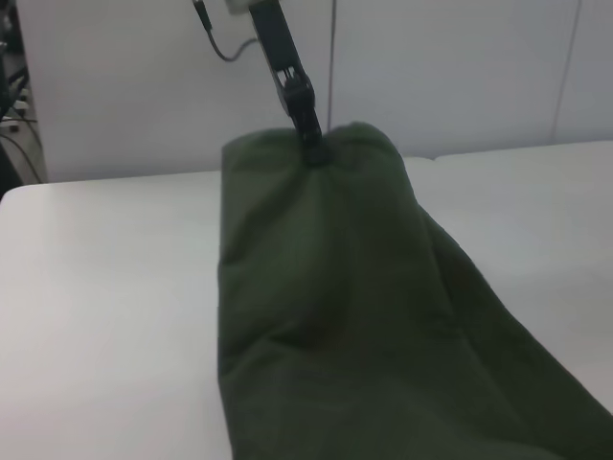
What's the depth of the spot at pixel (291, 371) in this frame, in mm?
420 mm
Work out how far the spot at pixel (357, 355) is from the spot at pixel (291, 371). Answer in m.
0.053 m
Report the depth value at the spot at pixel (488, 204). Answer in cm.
73.8 cm
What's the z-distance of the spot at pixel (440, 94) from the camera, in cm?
90.0 cm
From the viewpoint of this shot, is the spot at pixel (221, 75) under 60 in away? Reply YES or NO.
YES
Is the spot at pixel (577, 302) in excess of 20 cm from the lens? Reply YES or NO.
YES
